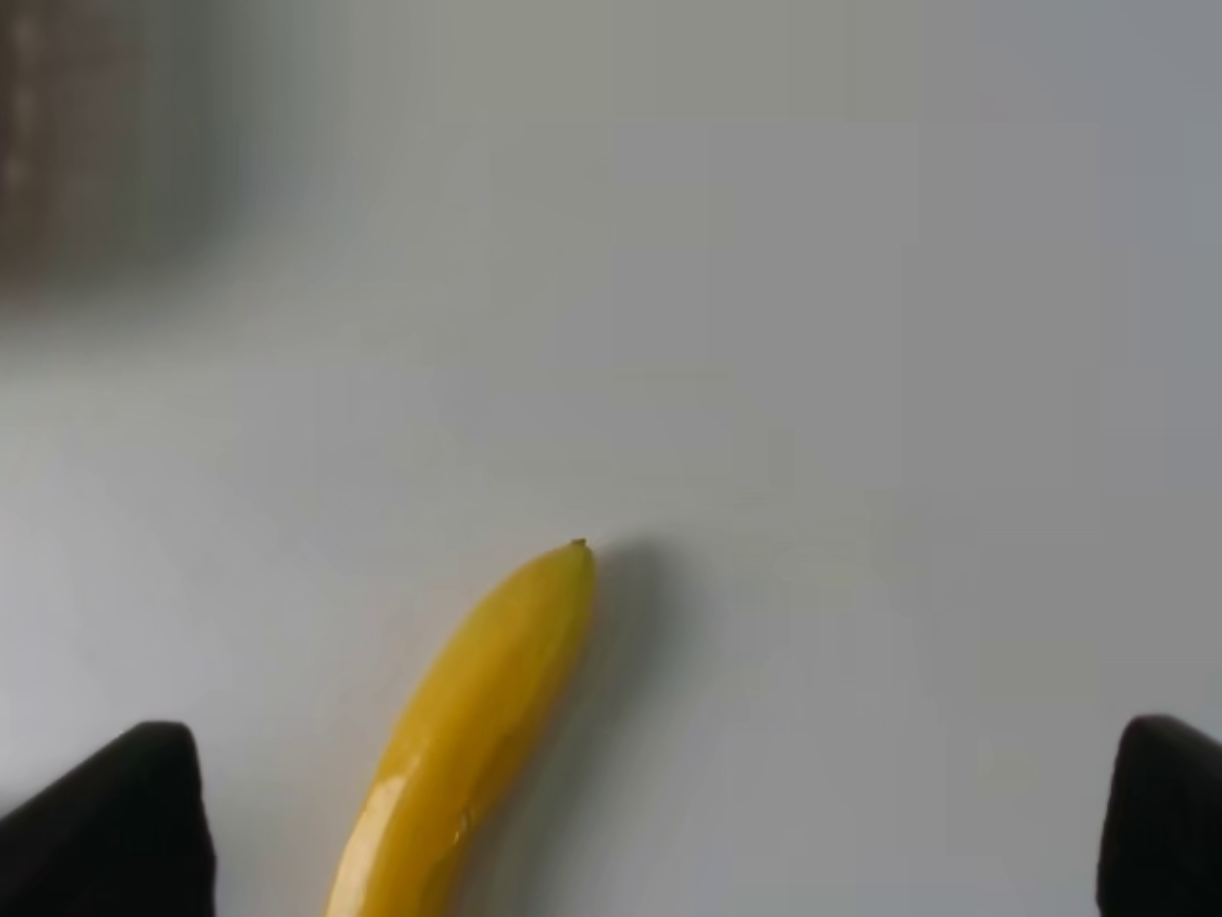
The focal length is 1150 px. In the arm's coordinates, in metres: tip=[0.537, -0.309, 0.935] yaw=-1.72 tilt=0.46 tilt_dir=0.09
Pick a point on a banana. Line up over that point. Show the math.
Banana: at (472, 721)
Spot straight below the gripper: (711, 605)
Offset right in the picture ~ -0.065 m
Offset up in the picture ~ -0.029 m
Picture right, in the arm's axes = (cos(yaw), sin(yaw)) = (cos(-1.72), sin(-1.72)) = (-0.149, -0.989)
Picture up, in the arm's axes = (-sin(yaw), cos(yaw)) = (0.989, -0.149)
Move = offset right * picture right + offset up * picture up = -0.065 * (-0.149, -0.989) + (-0.029) * (0.989, -0.149) = (-0.019, 0.069) m
New position = tip + move = (0.537, -0.309) + (-0.019, 0.069) = (0.518, -0.240) m
Distance to move = sqrt((-0.019)**2 + 0.069**2) = 0.072 m
Lined up before moving (within 0.02 m)? 0.072 >= 0.02, so no
